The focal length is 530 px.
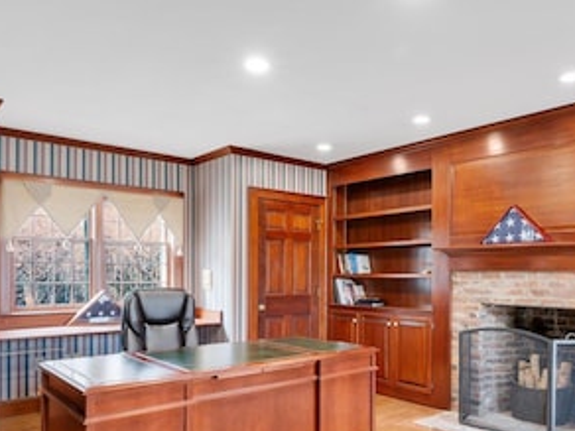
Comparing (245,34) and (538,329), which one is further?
(538,329)

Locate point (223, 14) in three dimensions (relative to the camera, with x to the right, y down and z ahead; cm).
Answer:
(-29, -97, 280)

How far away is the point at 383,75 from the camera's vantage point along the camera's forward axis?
3475 millimetres

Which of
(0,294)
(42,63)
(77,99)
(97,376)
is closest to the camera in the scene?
(97,376)

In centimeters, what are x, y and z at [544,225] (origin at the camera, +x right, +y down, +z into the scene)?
(205, 8, 398)

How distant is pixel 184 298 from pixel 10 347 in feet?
6.11

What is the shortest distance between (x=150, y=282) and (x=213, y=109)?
2.42 metres

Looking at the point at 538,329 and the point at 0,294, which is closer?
the point at 538,329

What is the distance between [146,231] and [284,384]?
3250mm

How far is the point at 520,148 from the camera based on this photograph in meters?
4.20

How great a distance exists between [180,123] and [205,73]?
1.20 metres

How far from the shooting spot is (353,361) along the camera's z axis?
134 inches

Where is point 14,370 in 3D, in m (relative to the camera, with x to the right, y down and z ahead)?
(-2.42, 1.43, 4.96)

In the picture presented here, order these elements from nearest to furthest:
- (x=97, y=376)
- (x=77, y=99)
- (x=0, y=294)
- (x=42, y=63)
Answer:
(x=97, y=376)
(x=42, y=63)
(x=77, y=99)
(x=0, y=294)

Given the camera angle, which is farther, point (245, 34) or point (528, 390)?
point (528, 390)

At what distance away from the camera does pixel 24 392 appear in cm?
498

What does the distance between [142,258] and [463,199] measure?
134 inches

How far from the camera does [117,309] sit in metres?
5.49

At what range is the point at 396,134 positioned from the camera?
4.86 meters

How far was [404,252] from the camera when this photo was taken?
18.5 ft

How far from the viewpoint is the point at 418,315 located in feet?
16.3

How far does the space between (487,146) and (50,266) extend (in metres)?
4.23

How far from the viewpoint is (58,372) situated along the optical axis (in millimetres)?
2720
